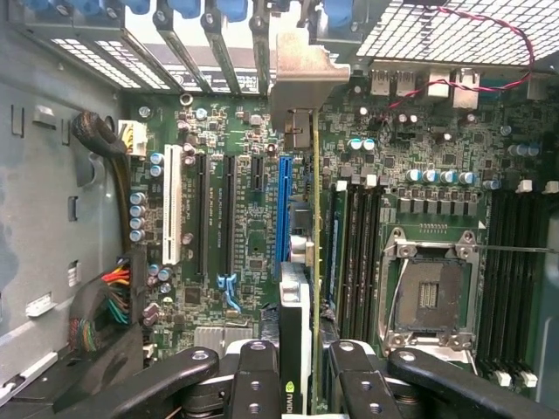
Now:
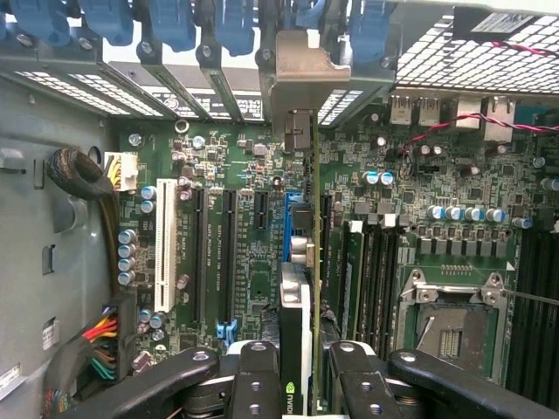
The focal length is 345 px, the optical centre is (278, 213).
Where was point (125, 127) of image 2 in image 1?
[135, 100]
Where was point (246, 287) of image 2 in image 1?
[244, 244]
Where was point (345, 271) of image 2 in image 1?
[332, 229]
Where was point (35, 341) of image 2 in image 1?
[62, 276]
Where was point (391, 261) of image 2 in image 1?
[374, 220]
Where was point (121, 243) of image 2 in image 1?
[133, 203]
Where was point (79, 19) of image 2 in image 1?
out of view
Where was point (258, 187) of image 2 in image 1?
[255, 153]
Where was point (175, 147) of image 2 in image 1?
[181, 118]
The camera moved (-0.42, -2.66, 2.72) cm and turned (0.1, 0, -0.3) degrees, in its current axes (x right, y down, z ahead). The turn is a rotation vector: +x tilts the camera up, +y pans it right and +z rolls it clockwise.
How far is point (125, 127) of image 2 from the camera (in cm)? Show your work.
Match in image 1: (135, 100)
Lens distortion: small
Corrected for the turn = (135, 100) rotated by (-0.1, 0, 0.3) degrees = (136, 100)
Shift in y = 100 − 127 = -27 px
Pixels from centre = 100 − 213 = -113 px
Depth = (focal length × move down − pixels from centre × move ahead) / shift = (345 × (-2.66) − (-113) × 2.72) / (-27) = (-917.7 − (-307.36)) / (-27) = -610.34 / (-27) = 22.6 cm
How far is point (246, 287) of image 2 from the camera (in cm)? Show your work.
Match in image 1: (244, 244)
Lens distortion: small
Corrected for the turn = (244, 244) rotated by (-0.1, 0, 0.3) degrees = (244, 244)
Shift in y = 244 − 287 = -43 px
Pixels from centre = 244 − 213 = 31 px
Depth = (focal length × move down − pixels from centre × move ahead) / shift = (345 × (-2.66) − 31 × 2.72) / (-43) = (-917.7 − 84.32) / (-43) = -1002.02 / (-43) = 23.3 cm
